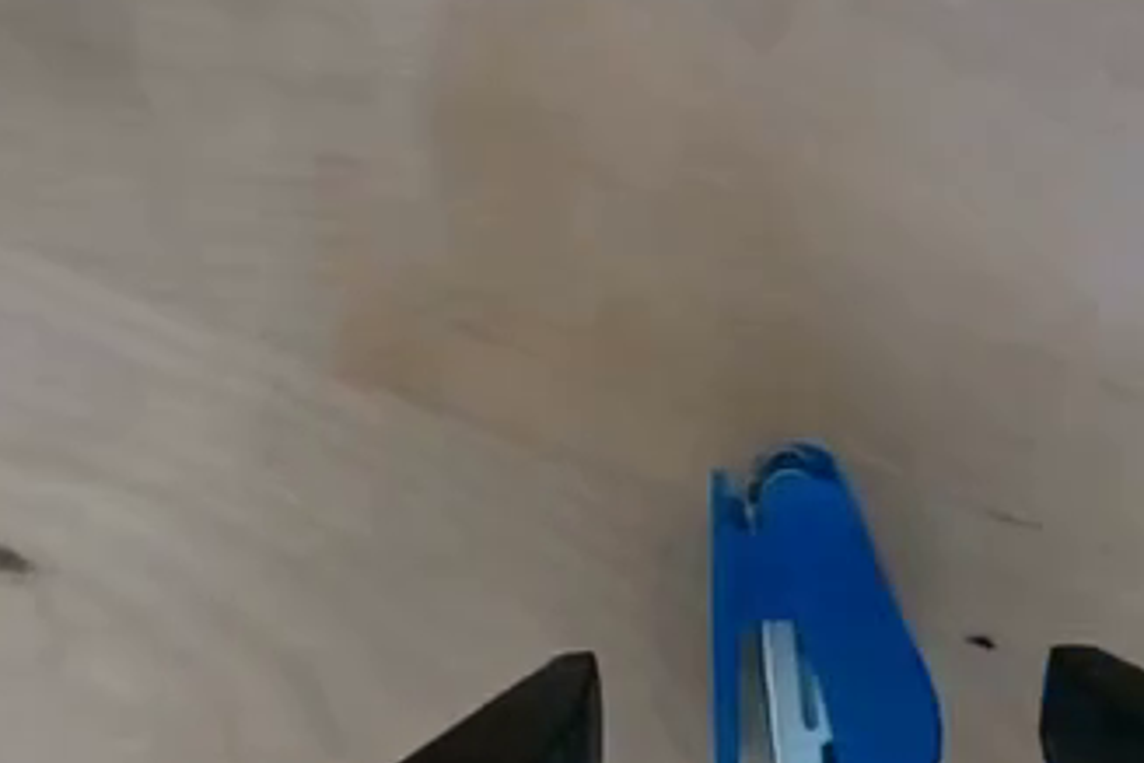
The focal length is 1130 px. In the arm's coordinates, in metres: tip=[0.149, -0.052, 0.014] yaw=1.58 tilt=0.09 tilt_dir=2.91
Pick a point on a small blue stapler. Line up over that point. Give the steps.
Small blue stapler: at (809, 642)
Spot straight below the gripper: (811, 672)
Offset right in the image ≈ 0.000 m
Offset up in the image ≈ 0.004 m
Image right, in the arm's axes = (cos(yaw), sin(yaw)) = (cos(1.58), sin(1.58)) = (-0.009, 1.000)
Image up, in the arm's axes = (-sin(yaw), cos(yaw)) = (-1.000, -0.009)
Move = offset right × image right + offset up × image up = 0.000 × (-0.009, 1.000) + 0.004 × (-1.000, -0.009) = (-0.004, 0.000) m
Target = tip + move = (0.149, -0.052) + (-0.004, 0.000) = (0.145, -0.052) m
Length of the move = √((-0.004)² + 0.000²) = 0.004 m
Lined up before the move (within 0.02 m)? 0.004 < 0.02, so yes
